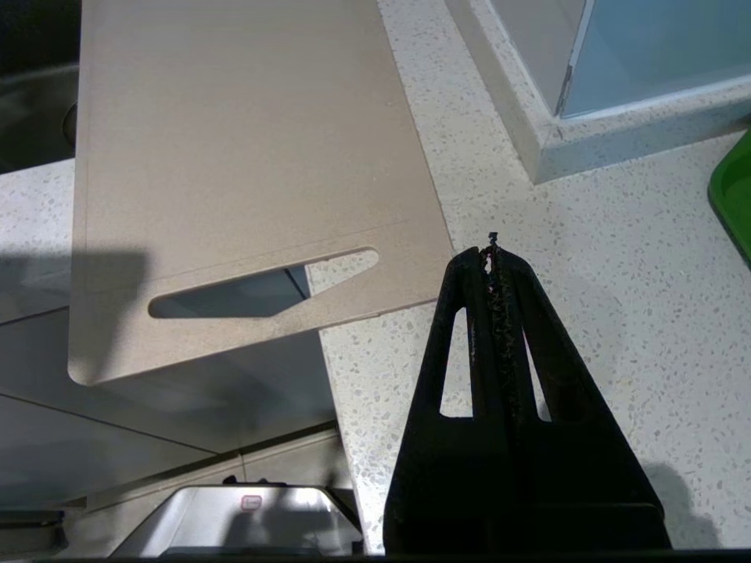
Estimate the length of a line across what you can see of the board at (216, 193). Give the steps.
Real span ≈ 25.0 cm
Opposite edges: (74, 193), (436, 193)
Apparent span = 436 - 74 = 362 px
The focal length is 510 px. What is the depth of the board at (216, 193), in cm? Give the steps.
Distance = focal length × real span / apparent span = 510 × 25.0 / 362 = 35.2 cm
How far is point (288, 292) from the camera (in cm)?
32.6
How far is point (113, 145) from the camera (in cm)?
36.7
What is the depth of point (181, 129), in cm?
37.2
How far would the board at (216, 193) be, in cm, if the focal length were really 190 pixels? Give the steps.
Distance = focal length × real span / apparent span = 190 × 25.0 / 362 = 13.1 cm
